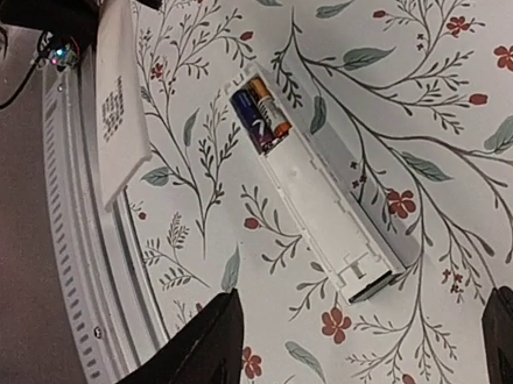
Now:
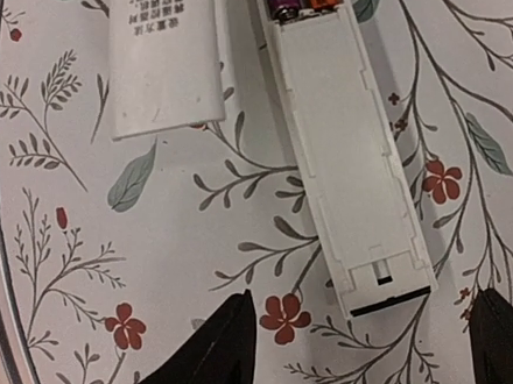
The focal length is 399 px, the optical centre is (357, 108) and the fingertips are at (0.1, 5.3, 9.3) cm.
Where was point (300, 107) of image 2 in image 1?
[287, 194]
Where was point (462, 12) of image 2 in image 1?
[378, 88]
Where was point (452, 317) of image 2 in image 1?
[444, 293]
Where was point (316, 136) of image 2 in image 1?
[299, 205]
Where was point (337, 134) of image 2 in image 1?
[309, 200]
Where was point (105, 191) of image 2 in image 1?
[219, 283]
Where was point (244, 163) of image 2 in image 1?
[285, 238]
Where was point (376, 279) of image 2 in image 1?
[356, 276]
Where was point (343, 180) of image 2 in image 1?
[319, 224]
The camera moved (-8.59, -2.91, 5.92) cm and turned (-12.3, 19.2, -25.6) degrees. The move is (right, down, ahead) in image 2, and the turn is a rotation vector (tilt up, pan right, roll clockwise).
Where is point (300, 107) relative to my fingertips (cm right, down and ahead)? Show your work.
Same point in image 1: (287, 194)
Lens distortion: small
Corrected for the turn = (287, 194) rotated by (12.3, -19.2, 25.6) degrees = (125, 39)
Shift in x = 125 − 300 = -175 px
Pixels from centre = 125 − 357 = -232 px
Depth = (focal length × move right − pixels from centre × move ahead) / shift = (399 × (-8.59) − (-232) × 5.92) / (-175) = (-3427.41 − (-1373.44)) / (-175) = -2053.97 / (-175) = 11.7 cm
Right of the camera = (x − centre x) × depth / focal length = (300 − 357) × 11.7 / 399 = -1.7 cm
Down from the camera = (y − centre y) × depth / focal length = (107 − 108) × 11.7 / 399 = 0.0 cm
From the fingertips = (right, down, depth) − fingertips = (-1.7, 0.0, 11.7) − (0.1, 5.3, 9.3) = (-1.8, -5.3, 2.4) cm
Would the fingertips close on that exact spot? no
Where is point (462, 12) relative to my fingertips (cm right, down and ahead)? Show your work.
Same point in image 1: (378, 88)
Lens distortion: small
Corrected for the turn = (378, 88) rotated by (12.3, -19.2, 25.6) degrees = (271, -19)
Shift in x = 271 − 462 = -191 px
Pixels from centre = 271 − 357 = -86 px
Depth = (focal length × move right − pixels from centre × move ahead) / shift = (399 × (-8.59) − (-86) × 5.92) / (-191) = (-3427.41 − (-509.12)) / (-191) = -2918.29 / (-191) = 15.3 cm
Right of the camera ≈ 4.2 cm
Down from the camera ≈ -3.9 cm
From the fingertips = (right, down, depth) − fingertips = (4.2, -3.9, 15.3) − (0.1, 5.3, 9.3) = (4.1, -9.2, 6.0) cm
Would the fingertips close on that exact spot? no
